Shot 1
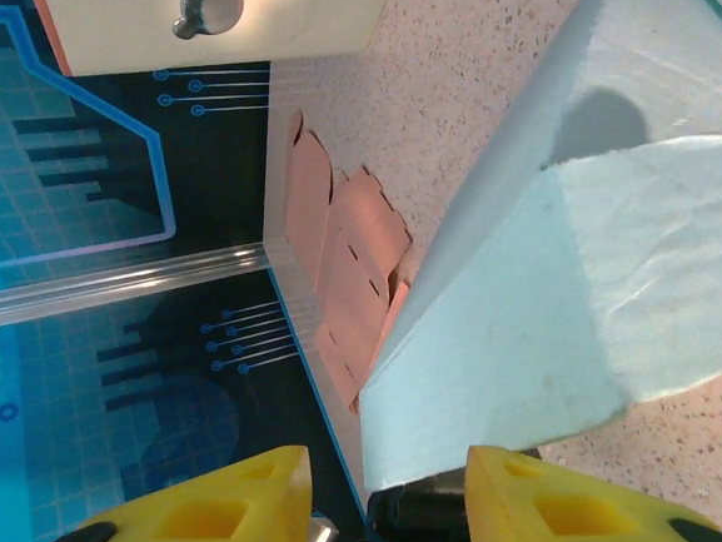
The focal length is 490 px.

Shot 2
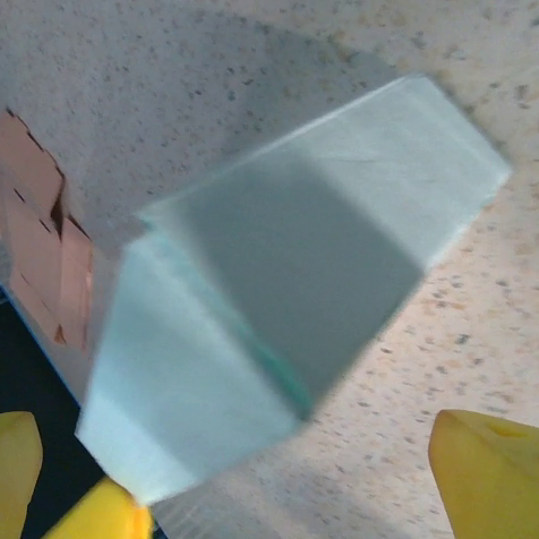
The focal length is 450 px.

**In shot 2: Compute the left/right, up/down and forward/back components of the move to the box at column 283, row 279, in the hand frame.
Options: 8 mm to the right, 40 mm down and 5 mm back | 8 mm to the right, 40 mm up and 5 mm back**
8 mm to the right, 40 mm up and 5 mm back

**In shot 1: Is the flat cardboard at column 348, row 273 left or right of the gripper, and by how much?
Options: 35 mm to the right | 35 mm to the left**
35 mm to the left

